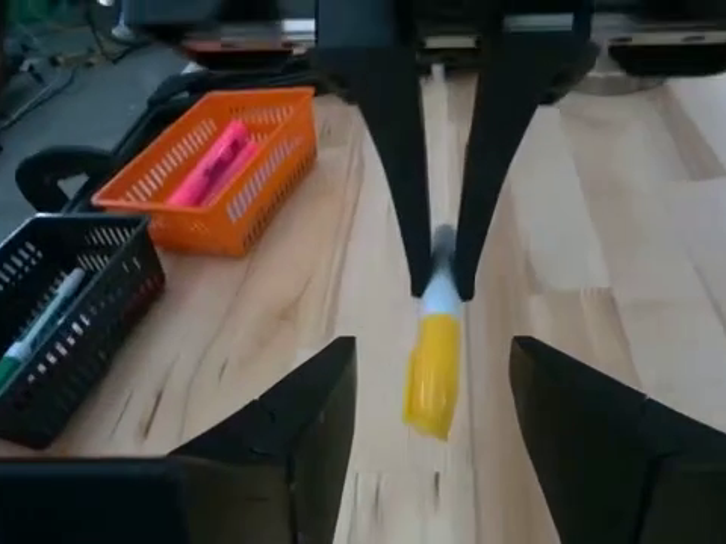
How far would I have to move to get from point (x=580, y=43) to point (x=371, y=262) in a straight line?
[A] 6.9 cm [B] 12.1 cm [C] 21.3 cm
=> [C]
Compute the depth of point (x=230, y=228) in camera coordinates.
[A] 73.2 cm [B] 33.7 cm [C] 159.0 cm
=> [B]
Tell which is farther away: point (x=49, y=402) or point (x=319, y=374).
[A] point (x=319, y=374) [B] point (x=49, y=402)
=> [B]
